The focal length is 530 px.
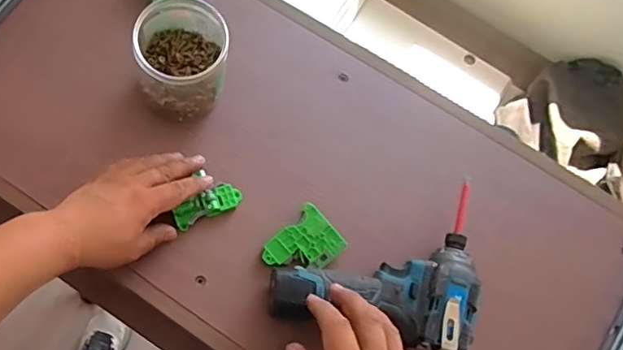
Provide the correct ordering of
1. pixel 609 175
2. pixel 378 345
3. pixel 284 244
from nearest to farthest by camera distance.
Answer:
pixel 378 345 < pixel 284 244 < pixel 609 175

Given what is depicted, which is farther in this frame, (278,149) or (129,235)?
(278,149)

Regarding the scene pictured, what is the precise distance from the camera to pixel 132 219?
0.48 meters

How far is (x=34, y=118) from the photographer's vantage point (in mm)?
610

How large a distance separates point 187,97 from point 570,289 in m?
0.49

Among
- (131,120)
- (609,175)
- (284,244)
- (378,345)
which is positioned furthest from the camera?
(609,175)

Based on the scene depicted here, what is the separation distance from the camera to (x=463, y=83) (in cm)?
185.6

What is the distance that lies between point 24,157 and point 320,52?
0.39 metres

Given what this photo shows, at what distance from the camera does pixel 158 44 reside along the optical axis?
1.966ft

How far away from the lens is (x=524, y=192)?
751 millimetres

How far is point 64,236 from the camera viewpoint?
0.44 m

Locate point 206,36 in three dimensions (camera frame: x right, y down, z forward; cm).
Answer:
(-12.5, -15.9, 61.2)

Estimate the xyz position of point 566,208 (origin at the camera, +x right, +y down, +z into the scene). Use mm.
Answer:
(296, 45, 728)

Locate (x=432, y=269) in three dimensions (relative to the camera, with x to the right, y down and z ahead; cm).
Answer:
(11.5, 9.7, 56.8)

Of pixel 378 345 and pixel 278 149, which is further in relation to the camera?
pixel 278 149

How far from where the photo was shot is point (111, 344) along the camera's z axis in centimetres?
125.2

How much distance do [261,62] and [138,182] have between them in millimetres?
243

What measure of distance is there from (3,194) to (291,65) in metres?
0.39

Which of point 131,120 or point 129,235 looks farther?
point 131,120

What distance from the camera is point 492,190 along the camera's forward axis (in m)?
0.76

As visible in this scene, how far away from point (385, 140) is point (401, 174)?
47 millimetres

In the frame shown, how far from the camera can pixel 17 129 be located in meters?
0.60

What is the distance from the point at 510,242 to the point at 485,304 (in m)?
0.09
